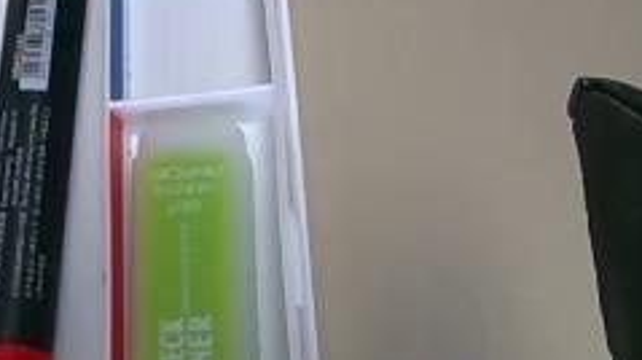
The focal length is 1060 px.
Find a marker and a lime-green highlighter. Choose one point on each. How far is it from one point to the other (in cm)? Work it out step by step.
Marker: at (14, 318), depth ≈ 20.4 cm
Lime-green highlighter: at (192, 205), depth ≈ 21.1 cm
Gap across the image ≈ 4.0 cm
Depth gap = 21.1 - 20.4 = 0.7 cm
Straight-line distance = sqrt(gap across the image^2 + depth gap^2) = sqrt(4.0^2 + 0.7^2) = 4.1 cm
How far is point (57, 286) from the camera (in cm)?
21.2
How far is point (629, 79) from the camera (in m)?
0.22
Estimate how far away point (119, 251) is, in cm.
21.1
